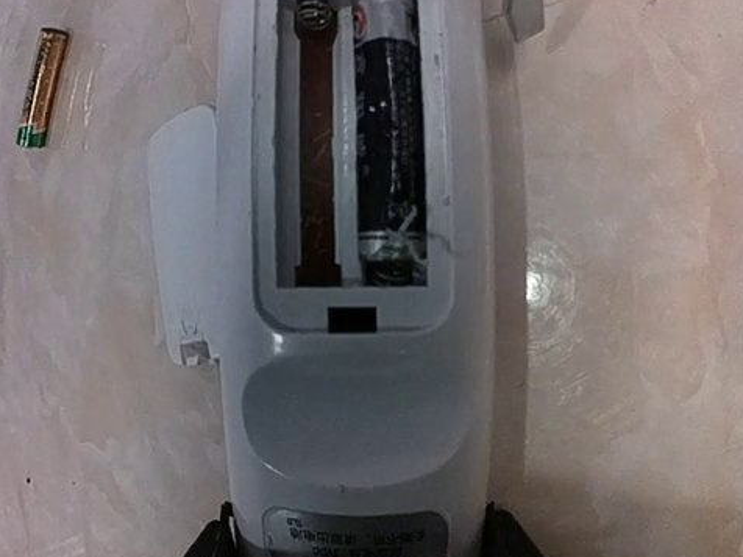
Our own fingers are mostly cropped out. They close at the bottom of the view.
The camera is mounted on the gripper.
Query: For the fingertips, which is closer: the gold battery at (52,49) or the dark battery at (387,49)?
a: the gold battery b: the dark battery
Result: b
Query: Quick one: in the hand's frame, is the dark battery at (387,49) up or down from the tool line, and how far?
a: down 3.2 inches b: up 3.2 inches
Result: b
